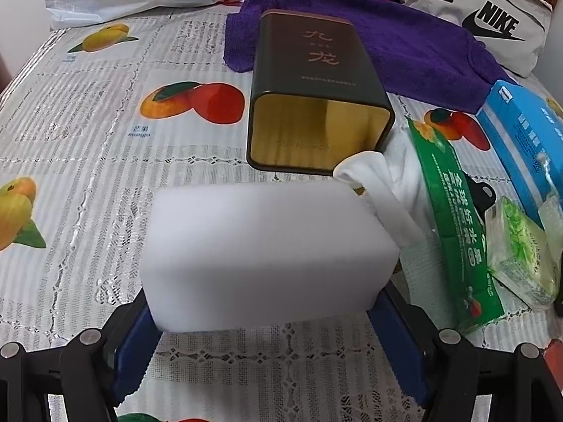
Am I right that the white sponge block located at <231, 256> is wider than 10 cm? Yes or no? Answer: no
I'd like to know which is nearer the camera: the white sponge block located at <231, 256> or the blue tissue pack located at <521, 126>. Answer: white sponge block
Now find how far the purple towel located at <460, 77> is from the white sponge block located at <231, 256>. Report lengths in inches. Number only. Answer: 11.5
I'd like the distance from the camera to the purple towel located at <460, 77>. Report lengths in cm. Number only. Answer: 24.5
